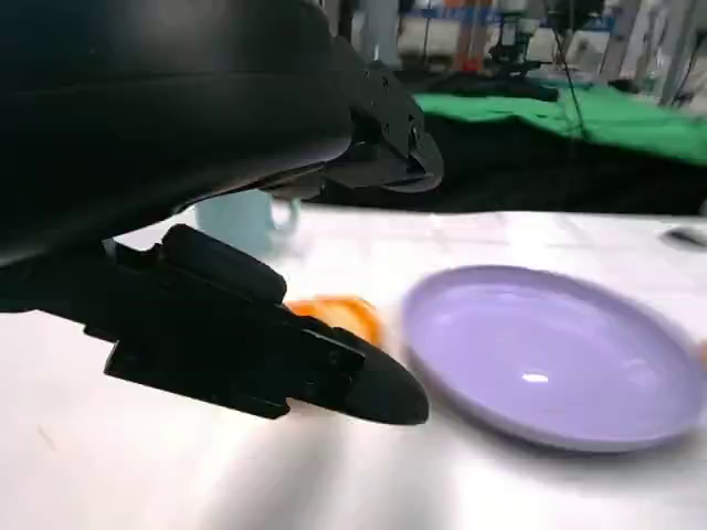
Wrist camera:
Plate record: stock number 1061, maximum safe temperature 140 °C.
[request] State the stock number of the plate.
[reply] Stock number 1061
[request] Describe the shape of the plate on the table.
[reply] The plate is round with a shallow raised rim.
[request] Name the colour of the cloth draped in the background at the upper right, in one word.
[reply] Green
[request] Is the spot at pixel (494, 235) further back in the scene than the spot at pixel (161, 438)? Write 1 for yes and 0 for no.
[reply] 1
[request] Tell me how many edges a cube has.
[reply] Twelve edges
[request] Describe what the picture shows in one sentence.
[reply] A black robotic gripper reaches over a white table holding a purple plate, an orange object and a light blue mug, with a cluttered workspace behind.
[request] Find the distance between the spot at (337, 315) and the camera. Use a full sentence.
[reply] Seen from the camera, the spot at (337, 315) lies at a depth of 28.0cm.
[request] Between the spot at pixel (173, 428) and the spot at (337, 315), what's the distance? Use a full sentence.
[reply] A straight line from the spot at pixel (173, 428) to the spot at (337, 315) would be 11.6cm long.
